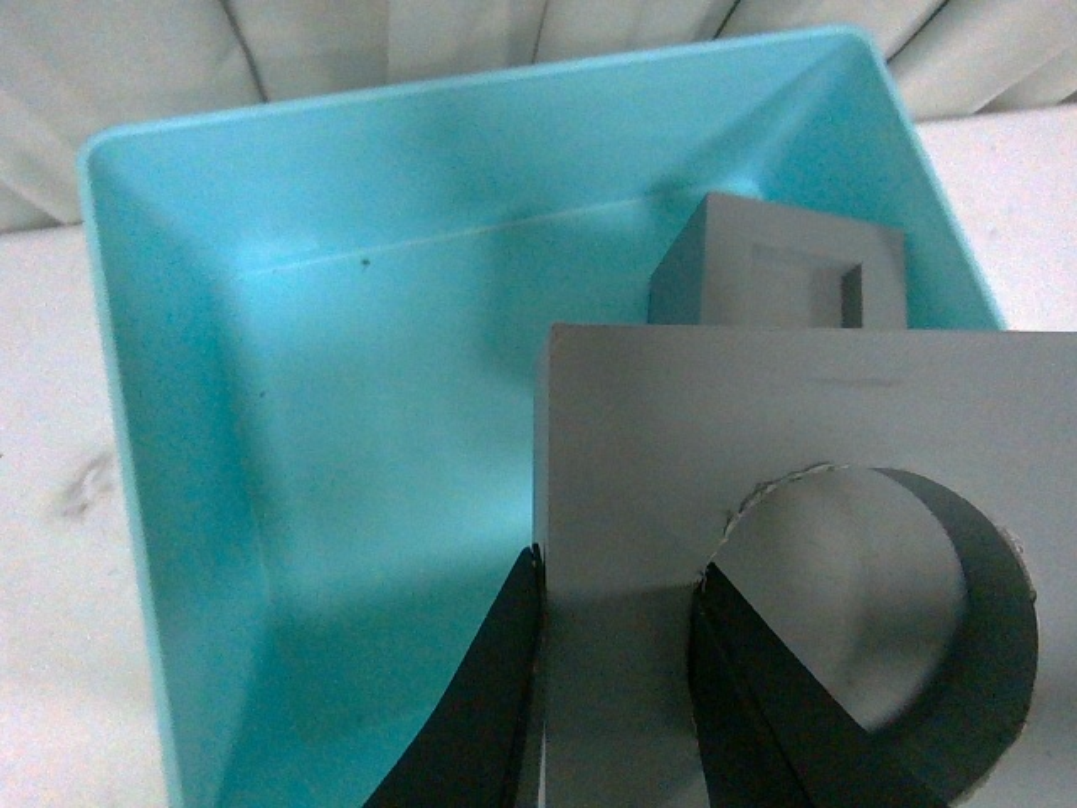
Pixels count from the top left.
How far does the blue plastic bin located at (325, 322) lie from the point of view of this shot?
From the lens, the blue plastic bin located at (325, 322) is about 32.0 cm away.

